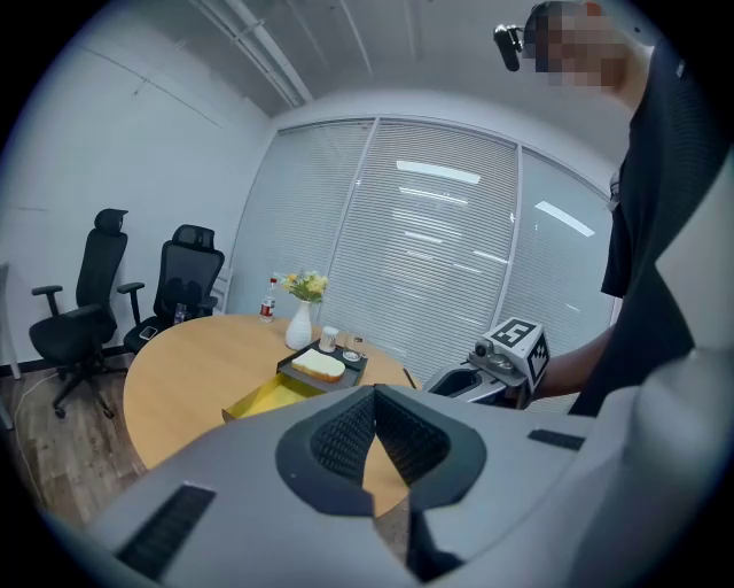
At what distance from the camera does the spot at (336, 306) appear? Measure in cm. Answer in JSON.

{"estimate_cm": 115.8}

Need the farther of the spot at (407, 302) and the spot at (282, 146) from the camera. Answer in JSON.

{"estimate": "spot at (282, 146)"}

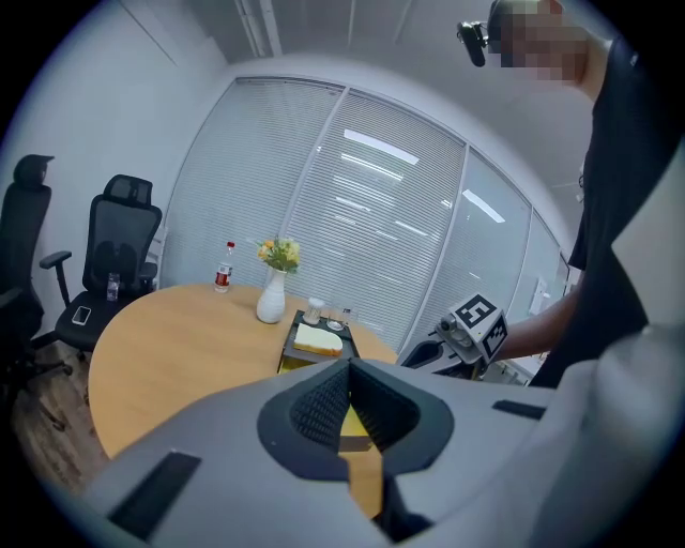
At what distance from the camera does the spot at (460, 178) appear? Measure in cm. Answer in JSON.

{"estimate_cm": 102.2}

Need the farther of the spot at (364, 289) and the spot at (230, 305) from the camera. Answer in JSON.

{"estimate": "spot at (364, 289)"}

